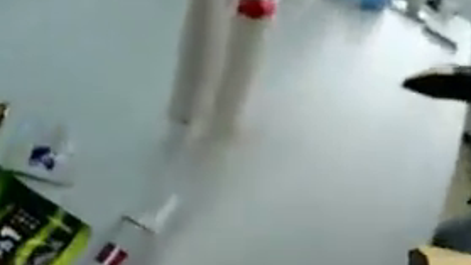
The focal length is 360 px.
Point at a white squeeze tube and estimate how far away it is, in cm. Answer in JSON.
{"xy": [205, 16], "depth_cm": 24.2}
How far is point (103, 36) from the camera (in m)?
0.457
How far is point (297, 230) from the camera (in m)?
0.265
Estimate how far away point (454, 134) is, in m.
0.432
